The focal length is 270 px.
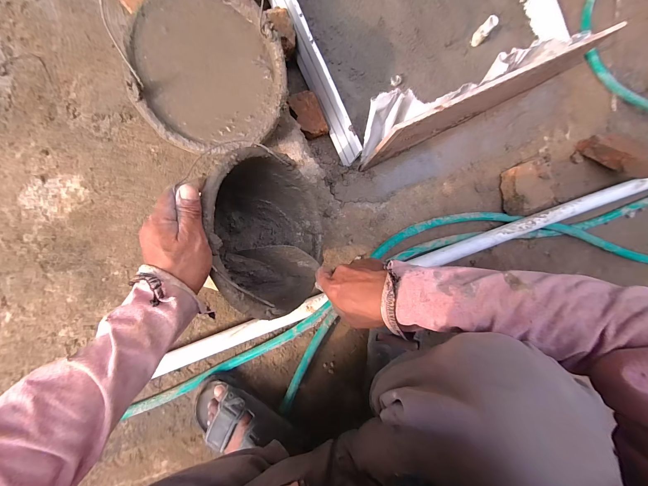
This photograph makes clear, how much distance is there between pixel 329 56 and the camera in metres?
0.574

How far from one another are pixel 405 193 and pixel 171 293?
1.622ft

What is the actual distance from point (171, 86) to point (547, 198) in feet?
2.389

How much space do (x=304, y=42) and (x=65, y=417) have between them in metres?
0.621

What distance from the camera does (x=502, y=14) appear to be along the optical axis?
0.631 metres

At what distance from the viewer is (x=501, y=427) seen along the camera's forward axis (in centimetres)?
16.3

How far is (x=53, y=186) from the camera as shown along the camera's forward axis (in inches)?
19.83

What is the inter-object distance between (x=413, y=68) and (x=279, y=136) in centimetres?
33.4

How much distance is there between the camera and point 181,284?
252 mm

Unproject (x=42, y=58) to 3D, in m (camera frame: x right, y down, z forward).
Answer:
(-0.519, -0.341, 0.502)

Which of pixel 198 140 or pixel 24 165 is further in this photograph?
pixel 24 165

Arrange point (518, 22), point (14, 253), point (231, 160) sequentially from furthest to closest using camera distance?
point (518, 22) > point (14, 253) > point (231, 160)

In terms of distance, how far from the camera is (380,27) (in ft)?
1.944

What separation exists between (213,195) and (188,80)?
0.218 m

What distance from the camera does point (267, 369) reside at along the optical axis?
543 millimetres

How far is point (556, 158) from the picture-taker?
0.647 meters

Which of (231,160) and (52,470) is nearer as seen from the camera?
(52,470)

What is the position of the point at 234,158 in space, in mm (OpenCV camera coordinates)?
(-107, -101, 323)

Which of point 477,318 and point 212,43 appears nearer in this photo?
point 477,318

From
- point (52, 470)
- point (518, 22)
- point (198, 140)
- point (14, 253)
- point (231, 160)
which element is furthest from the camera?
point (518, 22)

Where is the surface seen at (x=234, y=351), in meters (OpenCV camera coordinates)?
(-0.177, 0.213, 0.535)

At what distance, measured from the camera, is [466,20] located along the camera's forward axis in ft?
1.996

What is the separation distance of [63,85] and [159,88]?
0.931 feet
